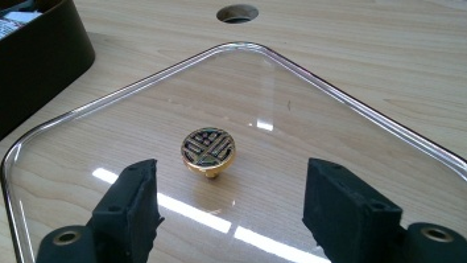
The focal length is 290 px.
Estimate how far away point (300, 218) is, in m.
0.168
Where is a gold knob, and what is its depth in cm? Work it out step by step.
Pixel: (209, 150)
Edges: (190, 168), (226, 132)
Size in pixels = sqrt((226 - 190)**2 + (168 - 132)**2) = 51 px
Actual size ~ 3.2 cm
Distance = focal length * actual size / size in pixels = 290 * 3.2 / 51 = 18.2 cm
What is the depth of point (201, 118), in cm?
23.1
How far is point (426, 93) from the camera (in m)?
0.224
